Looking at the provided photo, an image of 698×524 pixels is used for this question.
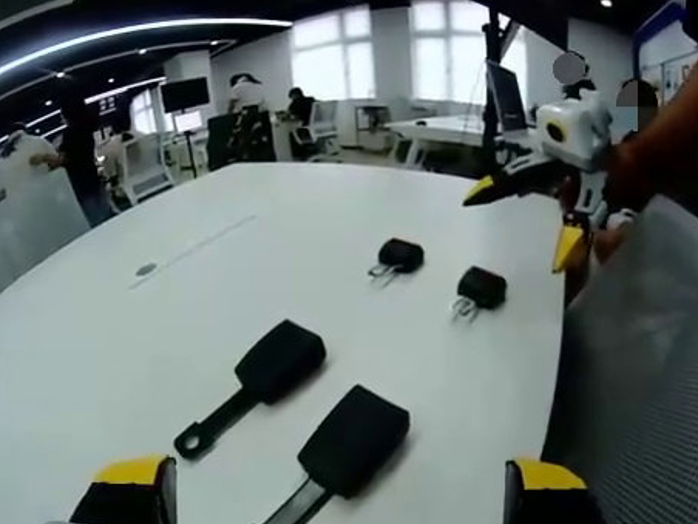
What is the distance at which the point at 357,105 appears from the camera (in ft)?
14.117

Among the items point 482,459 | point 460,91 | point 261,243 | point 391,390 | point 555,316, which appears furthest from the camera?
point 460,91

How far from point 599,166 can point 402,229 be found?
32.9 cm

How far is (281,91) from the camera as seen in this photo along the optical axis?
4.796 meters

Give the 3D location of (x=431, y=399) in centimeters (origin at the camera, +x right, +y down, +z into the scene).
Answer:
(6.8, 10.9, 24.2)

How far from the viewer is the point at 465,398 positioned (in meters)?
0.239

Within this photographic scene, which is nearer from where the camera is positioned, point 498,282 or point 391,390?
point 391,390

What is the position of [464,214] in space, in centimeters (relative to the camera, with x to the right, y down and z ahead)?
(21.3, -9.3, 58.0)

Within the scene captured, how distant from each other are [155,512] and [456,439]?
0.692 ft

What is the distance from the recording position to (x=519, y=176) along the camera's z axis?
0.321 m

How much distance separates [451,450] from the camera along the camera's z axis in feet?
0.652

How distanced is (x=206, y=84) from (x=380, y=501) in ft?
12.927

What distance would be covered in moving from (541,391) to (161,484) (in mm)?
281

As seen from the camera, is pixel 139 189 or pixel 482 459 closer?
pixel 482 459

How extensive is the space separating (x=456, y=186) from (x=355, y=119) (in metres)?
4.104

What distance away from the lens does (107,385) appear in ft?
0.866

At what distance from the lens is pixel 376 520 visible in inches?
6.24

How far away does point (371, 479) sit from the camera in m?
0.185

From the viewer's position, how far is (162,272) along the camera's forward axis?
47.6 cm

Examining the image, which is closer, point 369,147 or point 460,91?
point 460,91

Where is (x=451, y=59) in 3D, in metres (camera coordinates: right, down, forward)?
(1.309, -2.621, 3.471)

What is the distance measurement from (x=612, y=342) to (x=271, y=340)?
0.321m

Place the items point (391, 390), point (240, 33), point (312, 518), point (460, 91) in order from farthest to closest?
point (240, 33) → point (460, 91) → point (391, 390) → point (312, 518)
